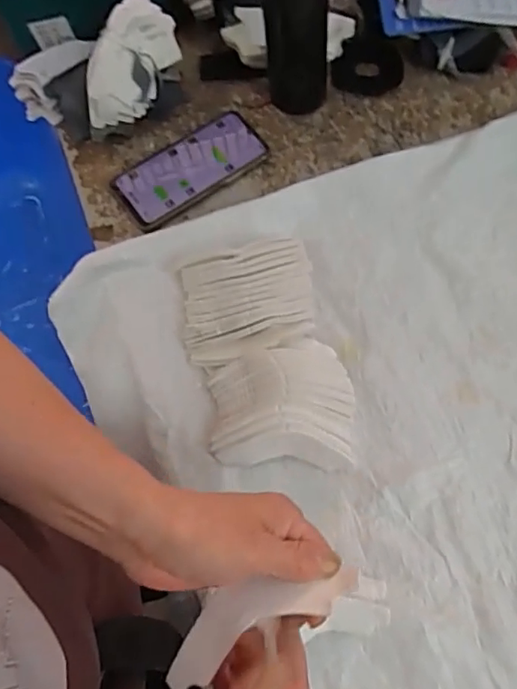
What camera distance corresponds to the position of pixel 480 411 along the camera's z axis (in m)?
0.475

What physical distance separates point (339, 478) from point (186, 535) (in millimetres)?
223

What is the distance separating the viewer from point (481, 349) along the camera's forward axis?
0.495 m

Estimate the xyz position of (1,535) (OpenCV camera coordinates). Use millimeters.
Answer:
(-114, 86, 255)

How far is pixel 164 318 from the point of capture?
1.760 ft

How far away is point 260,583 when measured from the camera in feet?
0.992

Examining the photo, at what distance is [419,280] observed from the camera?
0.521 metres

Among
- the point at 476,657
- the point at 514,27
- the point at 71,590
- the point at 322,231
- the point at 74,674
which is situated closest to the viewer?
the point at 74,674

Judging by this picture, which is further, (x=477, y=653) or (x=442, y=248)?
(x=442, y=248)

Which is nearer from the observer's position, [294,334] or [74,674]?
[74,674]

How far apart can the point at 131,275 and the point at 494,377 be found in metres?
0.368

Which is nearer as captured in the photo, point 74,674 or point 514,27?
point 74,674

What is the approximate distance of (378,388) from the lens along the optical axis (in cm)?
48.9

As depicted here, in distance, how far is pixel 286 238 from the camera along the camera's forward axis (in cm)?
52.9

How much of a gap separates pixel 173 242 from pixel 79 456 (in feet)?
1.014

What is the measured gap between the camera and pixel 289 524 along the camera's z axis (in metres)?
0.299

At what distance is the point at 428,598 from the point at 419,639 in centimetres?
3.2

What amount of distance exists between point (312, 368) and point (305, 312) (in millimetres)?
60

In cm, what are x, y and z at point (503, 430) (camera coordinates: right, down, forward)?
(22.4, 7.8, 46.6)

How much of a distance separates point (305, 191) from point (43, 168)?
51.1 centimetres

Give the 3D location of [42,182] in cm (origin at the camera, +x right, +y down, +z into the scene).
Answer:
(-33.4, -25.4, 89.7)

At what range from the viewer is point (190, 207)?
579mm

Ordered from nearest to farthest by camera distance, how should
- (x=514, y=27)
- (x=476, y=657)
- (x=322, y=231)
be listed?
(x=476, y=657) → (x=322, y=231) → (x=514, y=27)
